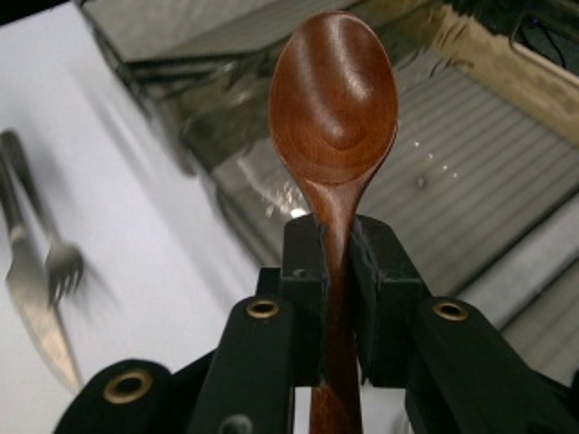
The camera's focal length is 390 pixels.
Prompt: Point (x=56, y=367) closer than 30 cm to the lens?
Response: Yes.

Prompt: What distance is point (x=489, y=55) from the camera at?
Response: Roughly 31 cm.

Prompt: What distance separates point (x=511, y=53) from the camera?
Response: Roughly 30 cm.

